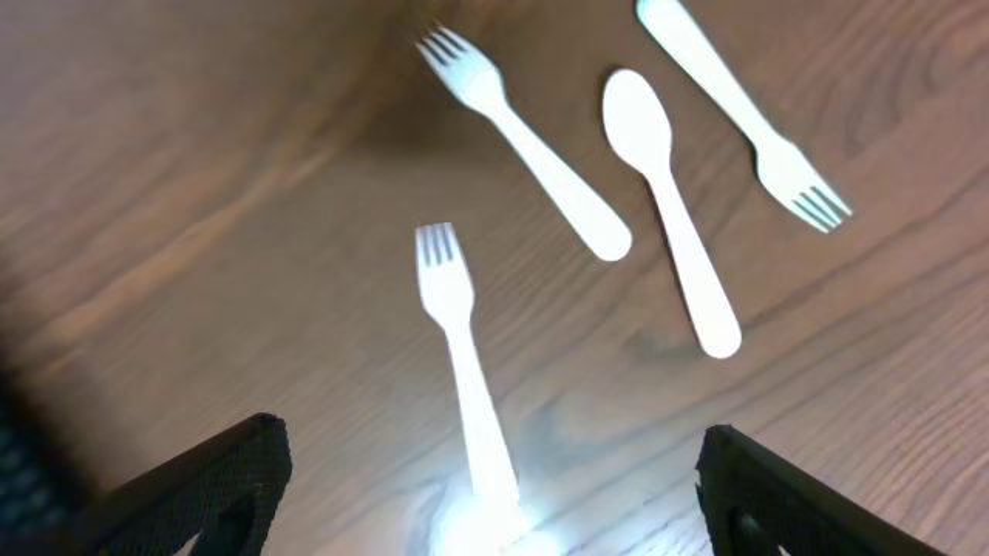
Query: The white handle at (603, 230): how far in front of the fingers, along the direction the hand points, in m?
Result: 0.187 m
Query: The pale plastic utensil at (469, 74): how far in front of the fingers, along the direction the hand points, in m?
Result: 0.224 m
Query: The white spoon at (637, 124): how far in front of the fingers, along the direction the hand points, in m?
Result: 0.208 m
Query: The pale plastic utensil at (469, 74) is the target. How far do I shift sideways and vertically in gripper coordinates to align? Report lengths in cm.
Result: 1.3 cm to the left / 5.7 cm up
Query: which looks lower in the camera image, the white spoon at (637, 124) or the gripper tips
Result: the gripper tips
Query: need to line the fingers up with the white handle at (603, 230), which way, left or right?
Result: right
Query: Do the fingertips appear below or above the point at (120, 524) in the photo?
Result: above
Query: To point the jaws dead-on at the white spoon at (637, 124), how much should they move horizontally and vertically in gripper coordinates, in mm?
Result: 78 mm to the right / 33 mm up
